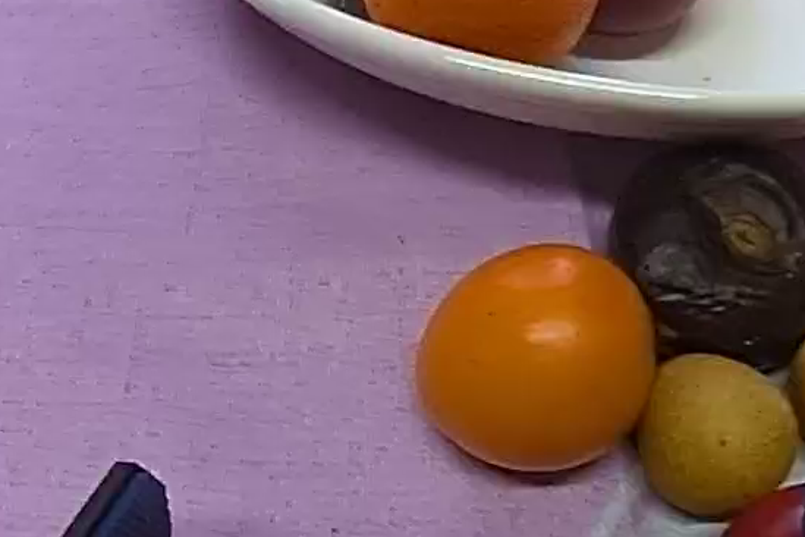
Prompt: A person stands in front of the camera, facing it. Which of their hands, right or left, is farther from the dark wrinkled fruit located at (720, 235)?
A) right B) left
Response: A)

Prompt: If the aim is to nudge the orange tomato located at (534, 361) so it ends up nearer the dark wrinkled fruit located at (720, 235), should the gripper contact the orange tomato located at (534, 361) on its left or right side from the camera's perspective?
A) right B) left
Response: B)

